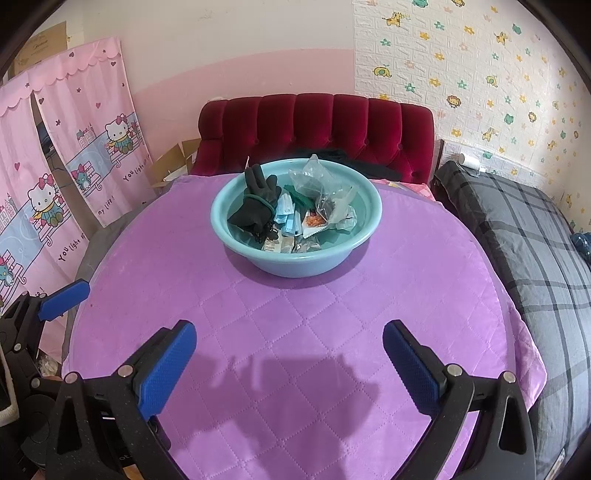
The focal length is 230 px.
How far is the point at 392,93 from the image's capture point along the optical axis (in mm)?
867

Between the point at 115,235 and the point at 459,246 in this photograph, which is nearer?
the point at 459,246

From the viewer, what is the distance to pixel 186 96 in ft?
3.339

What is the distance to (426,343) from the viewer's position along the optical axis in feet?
0.847

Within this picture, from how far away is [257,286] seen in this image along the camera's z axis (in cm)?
35.5

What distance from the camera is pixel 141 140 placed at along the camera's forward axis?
116.7 cm

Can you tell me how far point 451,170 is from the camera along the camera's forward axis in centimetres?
97.8

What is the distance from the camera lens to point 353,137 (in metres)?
0.956

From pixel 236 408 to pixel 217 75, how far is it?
1.423 metres

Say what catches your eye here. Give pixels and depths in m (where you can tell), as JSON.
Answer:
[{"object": "teal basin", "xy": [296, 264]}, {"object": "purple quilted cover", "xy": [296, 332], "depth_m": 0.299}, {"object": "black glove", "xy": [257, 207], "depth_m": 0.341}]

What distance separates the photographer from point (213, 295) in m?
0.347

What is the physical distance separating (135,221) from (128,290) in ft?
0.714

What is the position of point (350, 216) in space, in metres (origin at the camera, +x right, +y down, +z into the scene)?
(0.107, -0.072, 0.397)

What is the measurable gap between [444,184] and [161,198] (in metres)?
1.346

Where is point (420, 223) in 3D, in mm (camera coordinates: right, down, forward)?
(266, -67, 412)

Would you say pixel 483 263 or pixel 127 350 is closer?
pixel 127 350

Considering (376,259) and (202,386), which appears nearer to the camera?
(202,386)

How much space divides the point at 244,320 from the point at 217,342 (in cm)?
5.2
